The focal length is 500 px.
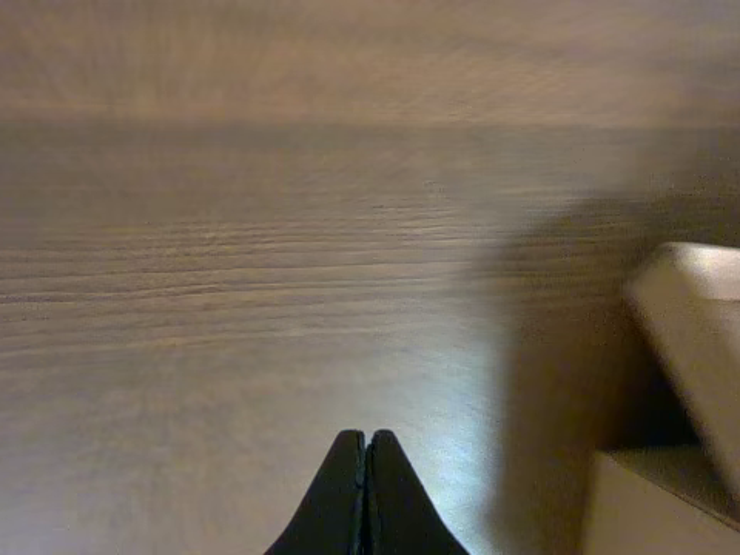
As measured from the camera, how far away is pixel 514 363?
0.275 meters

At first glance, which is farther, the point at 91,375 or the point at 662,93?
the point at 662,93

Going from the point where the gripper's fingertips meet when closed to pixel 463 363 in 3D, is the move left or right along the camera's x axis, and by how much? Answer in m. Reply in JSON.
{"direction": "right", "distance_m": 0.049}

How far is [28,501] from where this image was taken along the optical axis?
204 millimetres

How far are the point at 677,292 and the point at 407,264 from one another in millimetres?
144

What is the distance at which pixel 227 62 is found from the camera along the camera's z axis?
20.8 centimetres

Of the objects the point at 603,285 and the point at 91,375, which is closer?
the point at 91,375

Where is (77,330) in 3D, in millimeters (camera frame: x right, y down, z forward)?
(-118, 21, 202)

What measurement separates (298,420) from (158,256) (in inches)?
3.85

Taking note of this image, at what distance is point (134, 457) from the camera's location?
215mm

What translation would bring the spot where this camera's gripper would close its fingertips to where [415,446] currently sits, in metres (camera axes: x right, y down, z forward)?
(0.024, 0.054, 0.166)

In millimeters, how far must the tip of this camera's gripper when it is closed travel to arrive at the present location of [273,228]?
146

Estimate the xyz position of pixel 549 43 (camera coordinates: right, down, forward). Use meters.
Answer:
(0.093, -0.121, 0.258)

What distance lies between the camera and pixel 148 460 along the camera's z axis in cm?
21.7

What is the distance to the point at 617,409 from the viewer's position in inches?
12.02

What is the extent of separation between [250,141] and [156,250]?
0.061 metres

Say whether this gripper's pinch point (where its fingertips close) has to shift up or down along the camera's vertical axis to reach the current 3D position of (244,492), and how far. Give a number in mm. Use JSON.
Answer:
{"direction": "down", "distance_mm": 67}

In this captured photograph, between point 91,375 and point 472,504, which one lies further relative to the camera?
point 472,504

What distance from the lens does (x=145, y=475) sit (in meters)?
0.218

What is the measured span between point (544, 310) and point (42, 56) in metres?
0.258

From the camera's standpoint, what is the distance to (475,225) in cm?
25.6

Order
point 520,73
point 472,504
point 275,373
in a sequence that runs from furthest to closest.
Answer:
1. point 472,504
2. point 520,73
3. point 275,373

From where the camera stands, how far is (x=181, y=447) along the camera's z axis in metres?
0.221

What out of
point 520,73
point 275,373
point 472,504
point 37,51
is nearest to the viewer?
point 37,51

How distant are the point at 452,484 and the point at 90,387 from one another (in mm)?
186

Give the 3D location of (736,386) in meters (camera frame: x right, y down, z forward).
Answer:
(0.173, 0.051, 0.233)

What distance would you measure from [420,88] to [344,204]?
0.218ft
